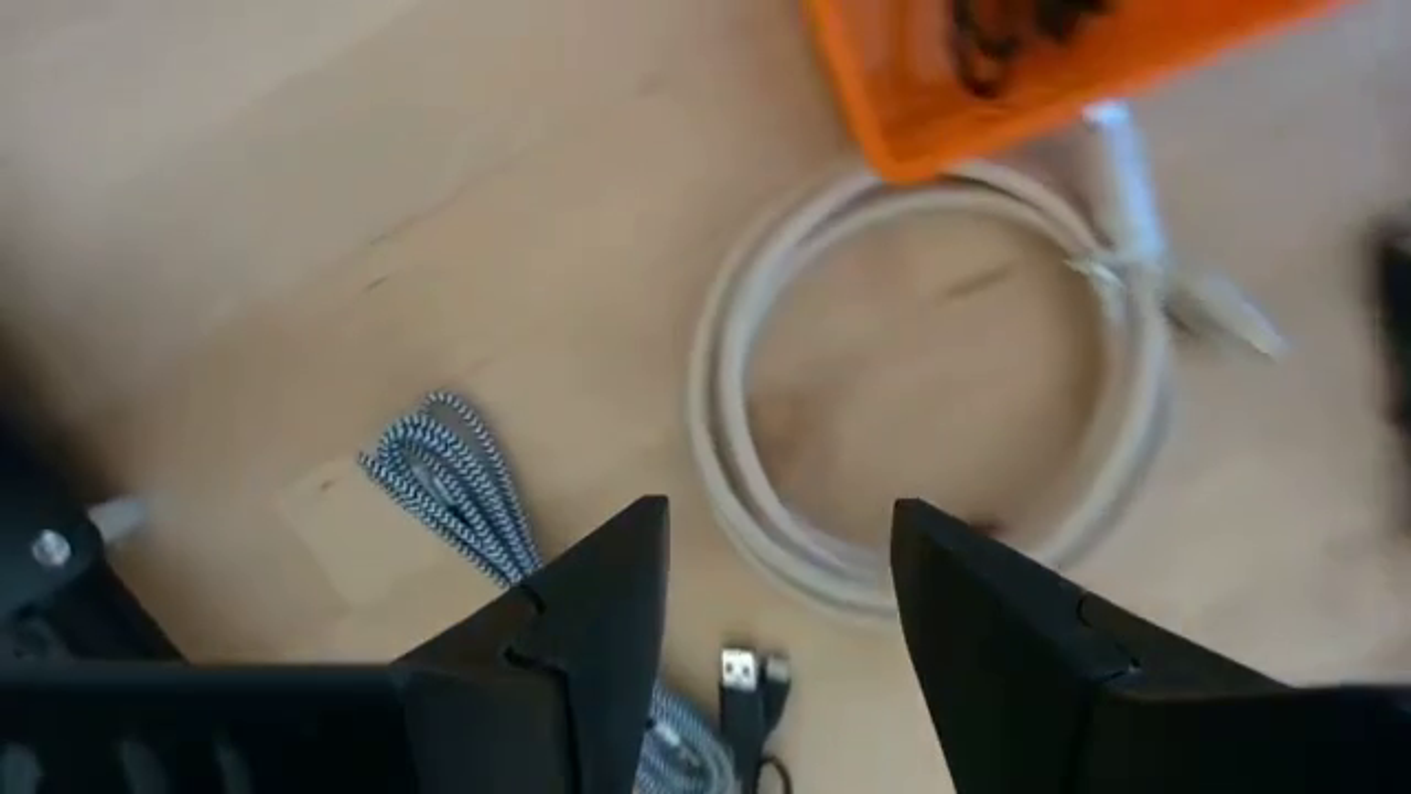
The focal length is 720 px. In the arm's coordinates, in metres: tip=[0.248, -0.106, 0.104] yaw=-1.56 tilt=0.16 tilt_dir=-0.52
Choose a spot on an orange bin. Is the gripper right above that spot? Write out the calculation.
Orange bin: at (1037, 65)
Where the gripper would land: (716, 390)
Gap right in the image ≈ 0.086 m
Gap up in the image ≈ 0.092 m
Image right, in the arm's axes = (cos(yaw), sin(yaw)) = (cos(-1.56), sin(-1.56)) = (0.011, -1.000)
Image up, in the arm's axes = (-sin(yaw), cos(yaw)) = (1.000, 0.011)
Move = gap right × image right + gap up × image up = 0.086 × (0.011, -1.000) + 0.092 × (1.000, 0.011) = (0.093, -0.085) m
New position = tip + move = (0.248, -0.106) + (0.093, -0.085) = (0.341, -0.191) m
Length of the move = √(0.093² + (-0.085)²) = 0.126 m
Lined up (within 0.02 m)? 0.126 ≥ 0.02, so no
